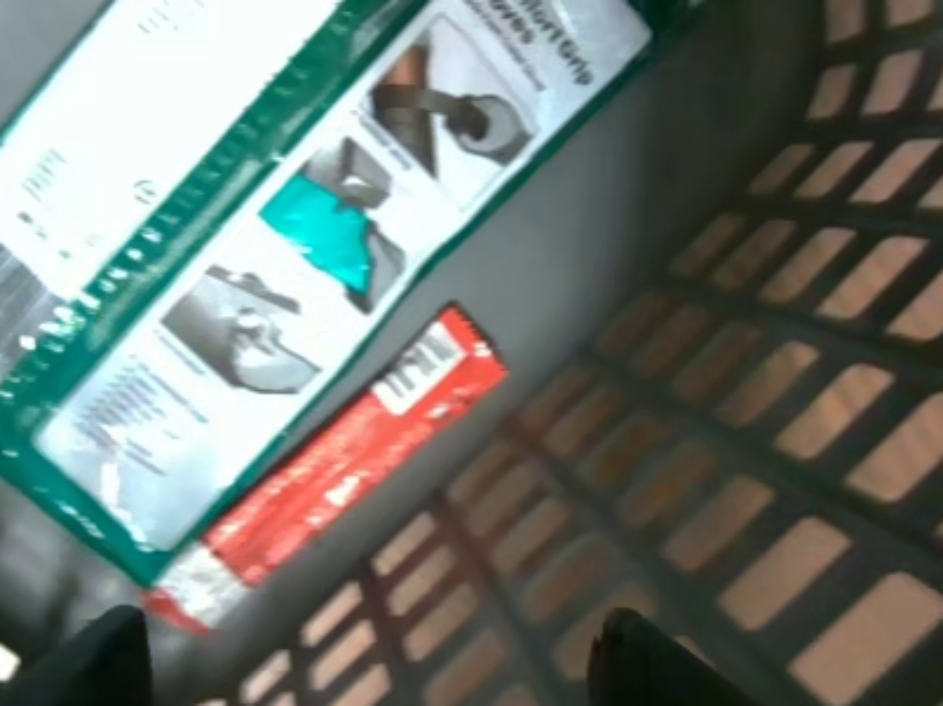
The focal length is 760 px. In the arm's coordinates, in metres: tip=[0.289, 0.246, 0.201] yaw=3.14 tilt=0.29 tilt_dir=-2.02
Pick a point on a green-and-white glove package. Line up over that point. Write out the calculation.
Green-and-white glove package: at (245, 193)
Where the gripper would land: (297, 384)
Offset right in the image: about -0.017 m
Offset up in the image: about 0.063 m
Image right, in the arm's axes = (cos(yaw), sin(yaw)) = (cos(3.14), sin(3.14)) = (-1.000, 0.002)
Image up, in the arm's axes = (-sin(yaw), cos(yaw)) = (-0.002, -1.000)
Move = offset right * image right + offset up * image up = -0.017 * (-1.000, 0.002) + 0.063 * (-0.002, -1.000) = (0.017, -0.063) m
Target = tip + move = (0.289, 0.246) + (0.017, -0.063) = (0.306, 0.183) m
Length of the move = sqrt(0.017^2 + (-0.063)^2) = 0.065 m
Lined up before moving (within 0.02 m)? 0.065 >= 0.02, so no
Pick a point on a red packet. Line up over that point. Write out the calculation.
Red packet: at (348, 472)
Where the gripper would land: (297, 384)
Offset right in the image: about 0.018 m
Offset up in the image: about -0.034 m
Image right, in the arm's axes = (cos(yaw), sin(yaw)) = (cos(3.14), sin(3.14)) = (-1.000, 0.002)
Image up, in the arm's axes = (-sin(yaw), cos(yaw)) = (-0.002, -1.000)
Move = offset right * image right + offset up * image up = 0.018 * (-1.000, 0.002) + (-0.034) * (-0.002, -1.000) = (-0.018, 0.034) m
Target = tip + move = (0.289, 0.246) + (-0.018, 0.034) = (0.271, 0.280) m
Length of the move = sqrt((-0.018)^2 + 0.034^2) = 0.038 m
Lined up before moving (within 0.02 m)? 0.038 >= 0.02, so no
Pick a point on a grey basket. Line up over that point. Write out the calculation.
Grey basket: at (923, 310)
Where the gripper would land: (297, 384)
Offset right in the image: about 0.140 m
Offset up in the image: about 0.035 m
Image right, in the arm's axes = (cos(yaw), sin(yaw)) = (cos(3.14), sin(3.14)) = (-1.000, 0.002)
Image up, in the arm's axes = (-sin(yaw), cos(yaw)) = (-0.002, -1.000)
Move = offset right * image right + offset up * image up = 0.140 * (-1.000, 0.002) + 0.035 * (-0.002, -1.000) = (-0.140, -0.035) m
Target = tip + move = (0.289, 0.246) + (-0.140, -0.035) = (0.149, 0.211) m
Length of the move = sqrt((-0.140)^2 + (-0.035)^2) = 0.144 m
Lined up before moving (within 0.02 m)? 0.144 >= 0.02, so no
